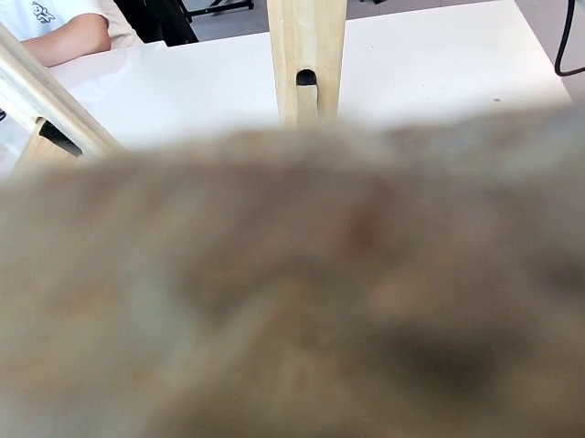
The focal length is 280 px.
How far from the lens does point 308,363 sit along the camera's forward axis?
0.361 ft

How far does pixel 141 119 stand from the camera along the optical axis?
1.480ft

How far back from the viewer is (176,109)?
44.8cm

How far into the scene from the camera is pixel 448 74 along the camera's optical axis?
36.8 centimetres

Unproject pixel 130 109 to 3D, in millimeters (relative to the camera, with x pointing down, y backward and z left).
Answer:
(-217, -474, 294)

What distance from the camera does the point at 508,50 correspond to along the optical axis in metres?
0.375

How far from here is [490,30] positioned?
1.350 ft

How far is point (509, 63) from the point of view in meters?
0.360

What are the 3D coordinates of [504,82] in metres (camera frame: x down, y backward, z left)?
(-0.190, -0.340, -0.248)

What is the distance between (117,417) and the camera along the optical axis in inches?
4.12

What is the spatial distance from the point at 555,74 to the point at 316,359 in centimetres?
45.4

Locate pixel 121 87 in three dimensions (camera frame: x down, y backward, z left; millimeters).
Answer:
(-288, -533, 348)

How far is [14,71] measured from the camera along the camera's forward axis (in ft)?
0.458
